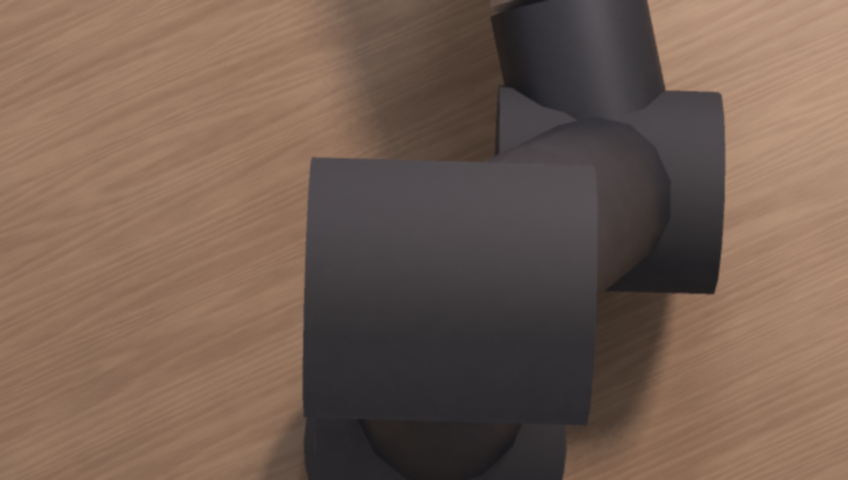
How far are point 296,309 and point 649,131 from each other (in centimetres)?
16.8

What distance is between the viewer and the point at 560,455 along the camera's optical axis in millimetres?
1151

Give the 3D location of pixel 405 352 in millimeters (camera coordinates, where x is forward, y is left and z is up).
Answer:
(982, 5, -31)

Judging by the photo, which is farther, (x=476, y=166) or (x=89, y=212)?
(x=89, y=212)

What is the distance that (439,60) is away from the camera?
1.369m

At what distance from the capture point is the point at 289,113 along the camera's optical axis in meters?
1.366

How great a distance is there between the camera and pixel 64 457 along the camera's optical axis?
1.348 m

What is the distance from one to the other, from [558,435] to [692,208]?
0.475 feet

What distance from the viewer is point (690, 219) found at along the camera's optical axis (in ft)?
4.146

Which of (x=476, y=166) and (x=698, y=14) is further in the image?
(x=698, y=14)

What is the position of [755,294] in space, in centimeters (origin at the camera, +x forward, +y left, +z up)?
(135.8, -12.6, -2.1)

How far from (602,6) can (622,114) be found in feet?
0.128

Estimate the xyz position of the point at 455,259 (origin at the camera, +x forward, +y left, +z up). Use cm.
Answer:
(97.9, -0.9, -0.5)

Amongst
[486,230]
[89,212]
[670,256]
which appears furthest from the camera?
[89,212]

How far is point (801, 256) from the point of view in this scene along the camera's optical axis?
1.360 m

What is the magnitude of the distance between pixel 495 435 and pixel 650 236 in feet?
0.479

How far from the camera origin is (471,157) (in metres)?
1.364

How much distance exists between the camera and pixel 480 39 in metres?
1.370

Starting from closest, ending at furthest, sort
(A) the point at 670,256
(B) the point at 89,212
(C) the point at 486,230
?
1. (C) the point at 486,230
2. (A) the point at 670,256
3. (B) the point at 89,212

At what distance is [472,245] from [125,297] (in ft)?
1.304

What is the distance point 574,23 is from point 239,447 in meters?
0.213

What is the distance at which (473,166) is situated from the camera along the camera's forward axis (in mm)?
1003

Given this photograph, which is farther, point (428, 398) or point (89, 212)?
point (89, 212)
